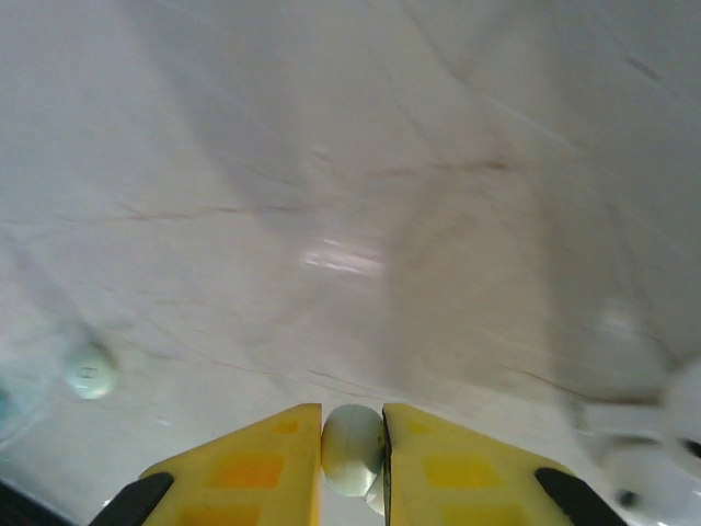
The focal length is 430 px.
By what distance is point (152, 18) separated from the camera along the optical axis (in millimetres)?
90

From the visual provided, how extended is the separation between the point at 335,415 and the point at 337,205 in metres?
0.05

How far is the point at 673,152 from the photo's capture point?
6.3 centimetres

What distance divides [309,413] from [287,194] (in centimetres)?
4.7

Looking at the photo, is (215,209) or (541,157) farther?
(215,209)

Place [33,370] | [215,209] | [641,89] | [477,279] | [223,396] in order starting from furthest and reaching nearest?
[33,370] → [223,396] → [215,209] → [477,279] → [641,89]

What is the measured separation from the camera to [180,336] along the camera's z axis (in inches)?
5.50

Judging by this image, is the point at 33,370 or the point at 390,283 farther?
the point at 33,370

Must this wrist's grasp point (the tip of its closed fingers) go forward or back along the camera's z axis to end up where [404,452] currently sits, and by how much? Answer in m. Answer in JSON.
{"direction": "back", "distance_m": 0.024}

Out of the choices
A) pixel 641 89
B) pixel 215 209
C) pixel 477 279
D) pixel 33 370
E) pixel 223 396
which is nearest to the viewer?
pixel 641 89

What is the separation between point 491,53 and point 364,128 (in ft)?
0.08

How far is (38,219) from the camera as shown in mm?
143

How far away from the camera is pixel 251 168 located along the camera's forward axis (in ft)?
0.32

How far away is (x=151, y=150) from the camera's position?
0.352 feet

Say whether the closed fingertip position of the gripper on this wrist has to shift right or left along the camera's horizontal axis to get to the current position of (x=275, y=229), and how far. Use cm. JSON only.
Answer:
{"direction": "left", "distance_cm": 1.8}

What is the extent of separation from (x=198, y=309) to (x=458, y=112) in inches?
3.66

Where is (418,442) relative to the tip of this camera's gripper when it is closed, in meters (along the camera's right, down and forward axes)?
(0.011, -0.005, -0.021)

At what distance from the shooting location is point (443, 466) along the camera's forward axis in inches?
2.71

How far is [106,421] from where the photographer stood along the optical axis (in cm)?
19.7

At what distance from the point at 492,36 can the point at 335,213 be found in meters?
0.04

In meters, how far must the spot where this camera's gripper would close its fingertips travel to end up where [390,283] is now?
0.03

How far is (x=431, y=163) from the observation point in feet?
0.26

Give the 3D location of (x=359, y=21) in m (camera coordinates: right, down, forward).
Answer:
(0.002, -0.042, 0.073)

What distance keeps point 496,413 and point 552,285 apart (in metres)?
0.04

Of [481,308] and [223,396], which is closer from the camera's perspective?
[481,308]

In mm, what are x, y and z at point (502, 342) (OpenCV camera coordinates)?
(33, 16, 90)

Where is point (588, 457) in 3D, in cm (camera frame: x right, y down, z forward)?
(5.4, 4.3, 9.5)
